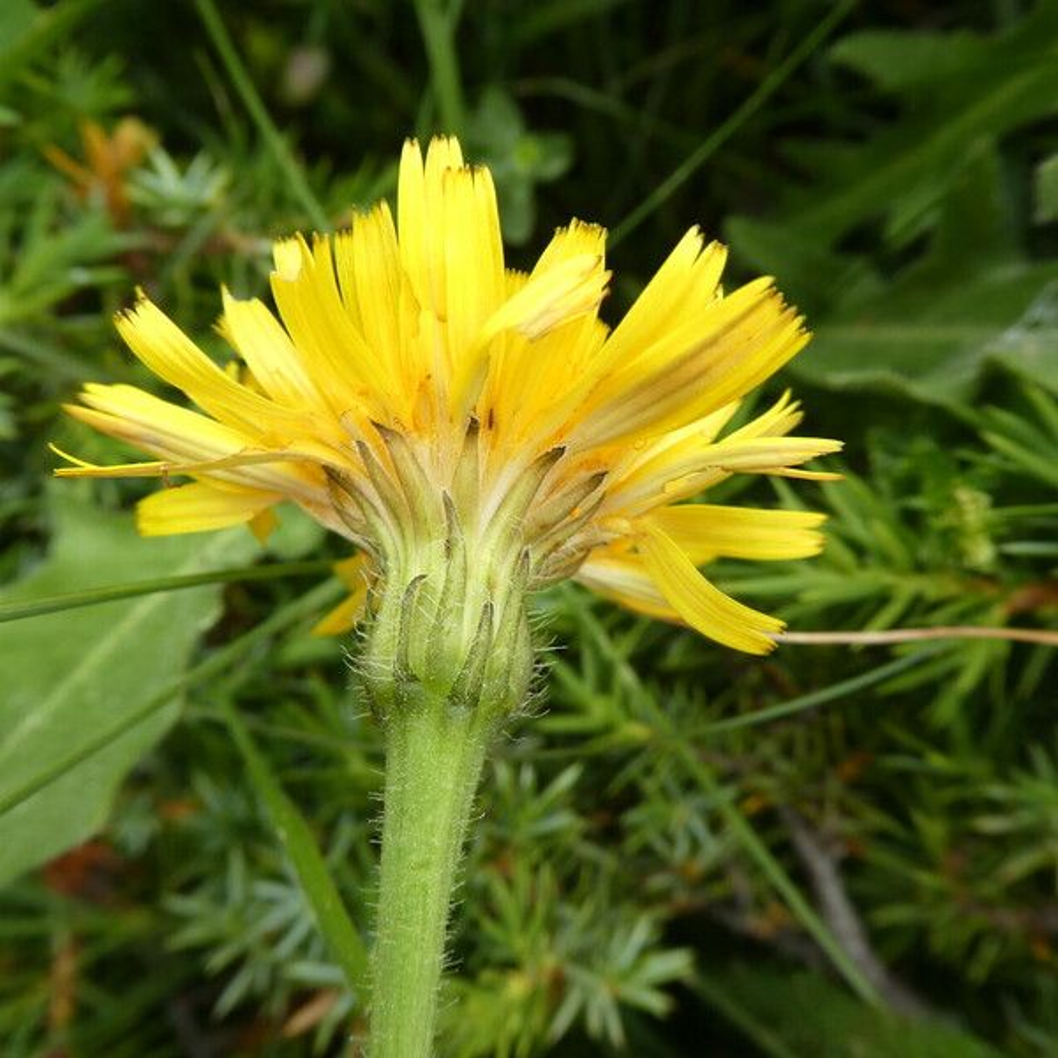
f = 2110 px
Input: Distance, the yellow petal at (x=695, y=367) to the flower stem at (x=420, y=864)?
a: 1 inch
b: 2 inches
Output: a
Input: Estimate the distance between the camera and the spot at (x=771, y=522). Use inches. No need to be exact.
Output: 4 inches
Input: Determine the distance from the spot at (x=963, y=767) to the spot at (x=1025, y=374).
a: 4 inches
b: 2 inches
c: 1 inch
Output: c
Input: How far back from the lens is the flower stem at (x=420, y=864)?
a: 2 inches
b: 6 inches
c: 4 inches
Output: c
Input: What is the depth value of the spot at (x=981, y=593)?
a: 5 inches
b: 1 inch
c: 3 inches
d: 9 inches
Output: a
